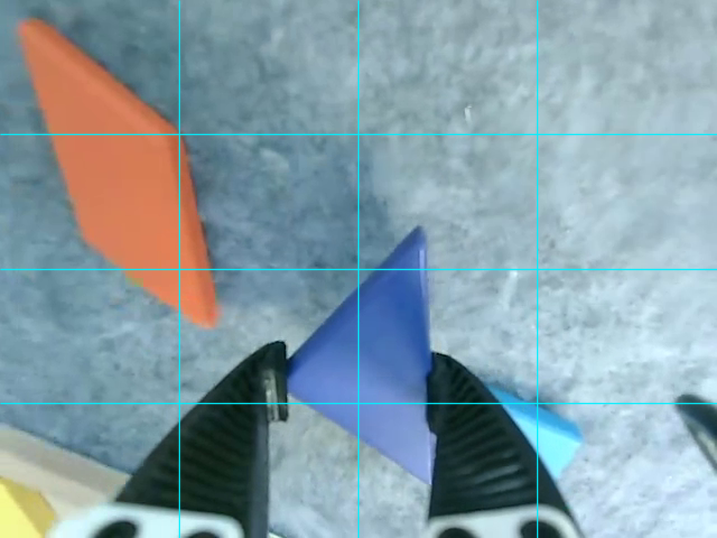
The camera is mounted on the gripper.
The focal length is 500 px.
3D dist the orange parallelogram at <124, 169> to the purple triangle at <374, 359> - 69 millimetres
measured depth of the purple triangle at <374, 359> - 112 millimetres
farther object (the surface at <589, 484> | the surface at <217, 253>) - the surface at <589, 484>
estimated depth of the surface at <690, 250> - 126 millimetres
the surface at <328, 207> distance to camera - 123 millimetres
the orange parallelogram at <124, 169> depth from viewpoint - 111 millimetres
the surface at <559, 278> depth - 130 millimetres
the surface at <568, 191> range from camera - 120 millimetres
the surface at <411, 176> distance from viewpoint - 120 millimetres
